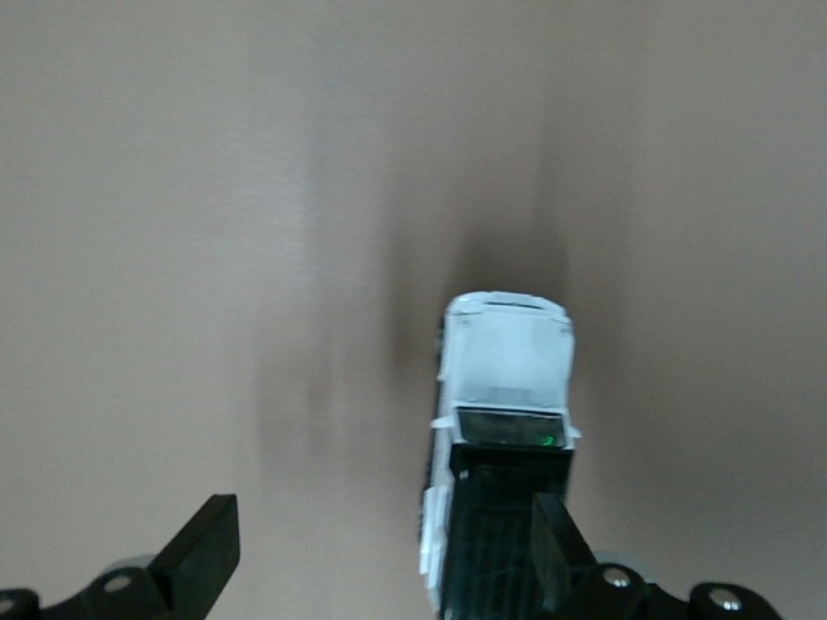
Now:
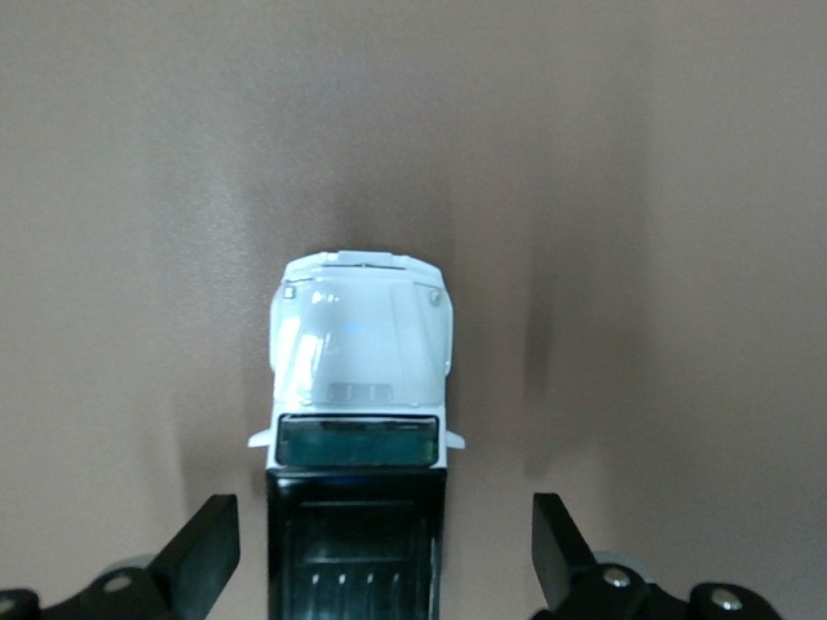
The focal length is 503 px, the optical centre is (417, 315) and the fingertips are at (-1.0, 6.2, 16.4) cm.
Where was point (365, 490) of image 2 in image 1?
[517, 461]
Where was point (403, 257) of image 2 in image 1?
[539, 298]
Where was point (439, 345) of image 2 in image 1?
[564, 364]
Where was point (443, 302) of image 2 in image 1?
[568, 334]
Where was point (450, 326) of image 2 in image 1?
[571, 350]
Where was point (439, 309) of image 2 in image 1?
[565, 339]
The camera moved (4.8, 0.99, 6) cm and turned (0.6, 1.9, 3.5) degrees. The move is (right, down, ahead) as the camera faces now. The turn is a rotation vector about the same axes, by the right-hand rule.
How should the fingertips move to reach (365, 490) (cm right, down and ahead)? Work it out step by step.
Same point in image 1: (517, 461)
Lens distortion: small
Without the rotation = (517, 461) rotated by (-0.6, -1.9, -3.5) degrees = (509, 460)
Disparity in x = 509 − 365 = 144 px
Pixels from centre = 509 − 417 = 92 px
Depth = (focal length × move right − pixels from centre × move ahead) / disparity = (503 × 4.8 − 92 × 6) / 144 = (2414.4 − 552) / 144 = 1862.4 / 144 = 12.9 cm
Right of the camera = (x − centre x) × depth / focal length = (365 − 417) × 12.9 / 503 = -1.3 cm
Down from the camera = (y − centre y) × depth / focal length = (490 − 315) × 12.9 / 503 = 4.5 cm
From the fingertips = (right, down, depth) − fingertips = (-1.3, 4.5, 12.9) − (-1.0, 6.2, 16.4) = (-0.3, -1.7, -3.5) cm
Is that point where the fingertips would close? no
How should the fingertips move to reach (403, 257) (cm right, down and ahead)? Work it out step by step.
Same point in image 1: (539, 298)
Lens distortion: small
Without the rotation = (539, 298) rotated by (-0.6, -1.9, -3.5) degrees = (520, 297)
Disparity in x = 520 − 403 = 117 px
Pixels from centre = 520 − 417 = 103 px
Depth = (focal length × move right − pixels from centre × move ahead) / disparity = (503 × 4.8 − 103 × 6) / 117 = (2414.4 − 618) / 117 = 1796.4 / 117 = 15.4 cm
Right of the camera = (x − centre x) × depth / focal length = (403 − 417) × 15.4 / 503 = -0.4 cm
Down from the camera = (y − centre y) × depth / focal length = (257 − 315) × 15.4 / 503 = -1.8 cm
From the fingertips = (right, down, depth) − fingertips = (-0.4, -1.8, 15.4) − (-1.0, 6.2, 16.4) = (0.6, -8.0, -1.0) cm
Is that point where the fingertips would close? no
